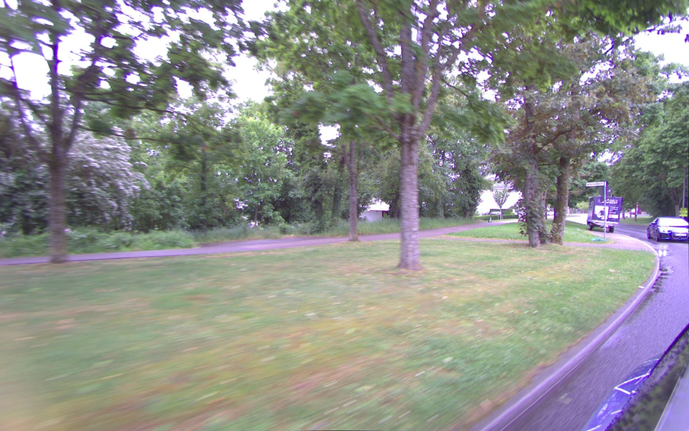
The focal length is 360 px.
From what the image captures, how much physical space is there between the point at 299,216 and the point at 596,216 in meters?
26.7

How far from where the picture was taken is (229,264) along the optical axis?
7436mm

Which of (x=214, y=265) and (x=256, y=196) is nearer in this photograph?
(x=214, y=265)

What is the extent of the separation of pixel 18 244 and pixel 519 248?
56.6 ft

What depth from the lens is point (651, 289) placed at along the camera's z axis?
7.03m

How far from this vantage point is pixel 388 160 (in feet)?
92.6

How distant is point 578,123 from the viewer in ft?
36.9

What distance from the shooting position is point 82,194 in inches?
598

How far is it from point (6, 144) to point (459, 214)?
34.8 meters

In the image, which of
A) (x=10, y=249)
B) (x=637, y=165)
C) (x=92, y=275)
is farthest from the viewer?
(x=637, y=165)

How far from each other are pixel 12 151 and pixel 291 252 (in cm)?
1274

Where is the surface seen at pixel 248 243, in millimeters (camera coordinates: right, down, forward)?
(-4193, 1436, 16413)

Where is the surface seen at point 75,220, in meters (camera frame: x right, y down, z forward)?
(-11.17, 0.37, 15.07)

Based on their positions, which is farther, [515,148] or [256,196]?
[256,196]

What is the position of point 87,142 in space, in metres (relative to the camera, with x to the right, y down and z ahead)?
(-10.63, -2.80, 14.99)

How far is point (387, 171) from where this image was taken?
25182 millimetres

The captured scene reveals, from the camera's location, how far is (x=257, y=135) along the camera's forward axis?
3103 centimetres

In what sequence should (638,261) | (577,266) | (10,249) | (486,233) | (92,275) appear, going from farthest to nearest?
(486,233) > (10,249) > (638,261) > (577,266) > (92,275)

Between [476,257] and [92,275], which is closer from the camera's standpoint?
[92,275]

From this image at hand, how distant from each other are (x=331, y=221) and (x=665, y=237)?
20.0 meters

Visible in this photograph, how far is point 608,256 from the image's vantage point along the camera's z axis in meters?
11.3

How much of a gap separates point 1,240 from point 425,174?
79.8 feet

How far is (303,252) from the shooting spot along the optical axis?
10.7m
